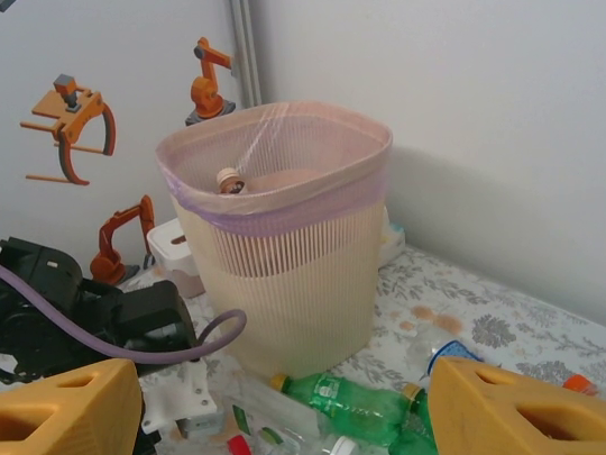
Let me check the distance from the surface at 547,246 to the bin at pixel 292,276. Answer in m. I'd say 0.438 metres.
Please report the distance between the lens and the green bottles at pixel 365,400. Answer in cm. 49.9 centimetres, roughly.
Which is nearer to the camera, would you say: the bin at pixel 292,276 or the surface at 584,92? Closer: the bin at pixel 292,276
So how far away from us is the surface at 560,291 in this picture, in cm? 70.2 centimetres.
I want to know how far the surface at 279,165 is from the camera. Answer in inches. I'd say 26.1 inches.
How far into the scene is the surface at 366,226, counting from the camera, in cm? Estimated at 50.3 centimetres.
